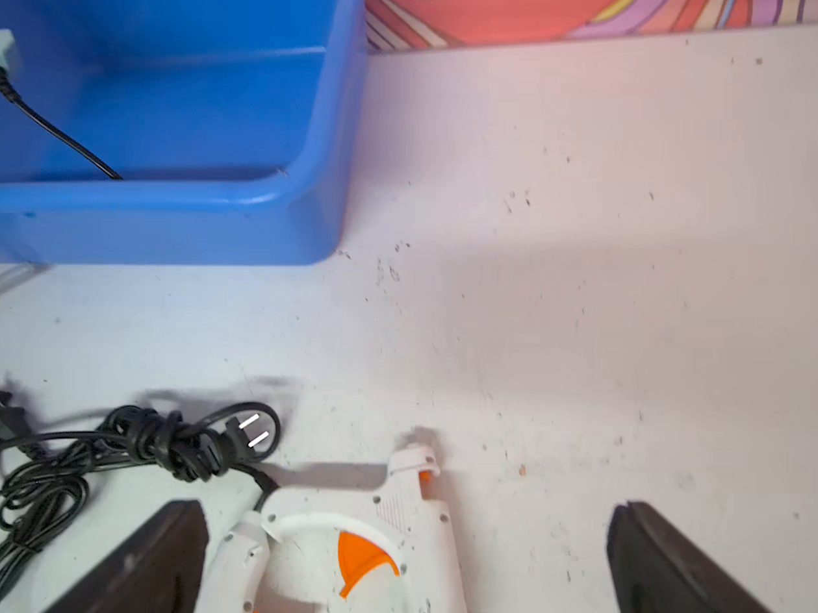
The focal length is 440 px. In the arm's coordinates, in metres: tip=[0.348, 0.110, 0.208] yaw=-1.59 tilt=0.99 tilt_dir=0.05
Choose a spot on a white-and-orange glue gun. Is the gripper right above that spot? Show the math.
White-and-orange glue gun: pixel (423, 537)
Going straight down, the gripper lands at: (450, 542)
Error right in the picture ≈ -0.015 m
Error up in the picture ≈ 0.003 m
Picture right, in the arm's axes = (cos(yaw), sin(yaw)) = (cos(-1.59), sin(-1.59)) = (-0.019, -1.000)
Picture up, in the arm's axes = (-sin(yaw), cos(yaw)) = (1.000, -0.019)
Move = error right × picture right + error up × picture up = -0.015 × (-0.019, -1.000) + 0.003 × (1.000, -0.019) = (0.003, 0.015) m
Goal = tip + move = (0.348, 0.110) + (0.003, 0.015) = (0.351, 0.125) m
Length of the move = √(0.003² + 0.015²) = 0.015 m
Lined up (within 0.02 m)? 0.015 < 0.02, so yes
